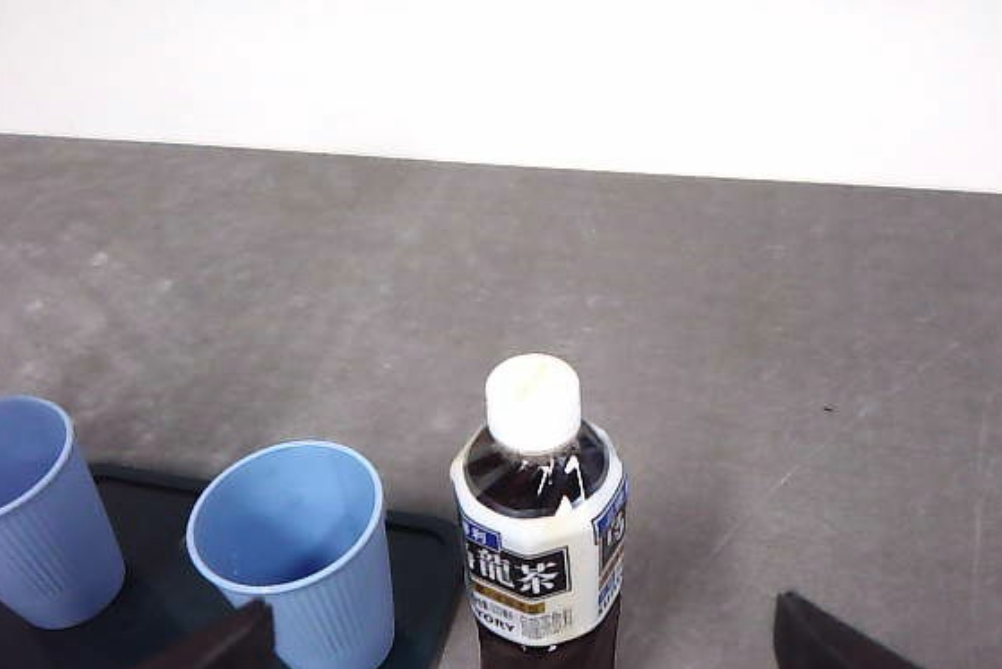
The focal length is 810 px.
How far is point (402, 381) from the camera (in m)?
0.556
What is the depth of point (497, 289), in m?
0.624
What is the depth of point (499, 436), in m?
0.261
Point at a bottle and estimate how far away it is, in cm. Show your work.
Pixel: (538, 479)
Opposite edges: (465, 563), (623, 541)
Size in pixels = √((623 - 465)² + (563 - 541)²) = 160 px
Actual size ≈ 5.7 cm
Depth = focal length × actual size / size in pixels = 810 × 5.7 / 160 = 28.9 cm
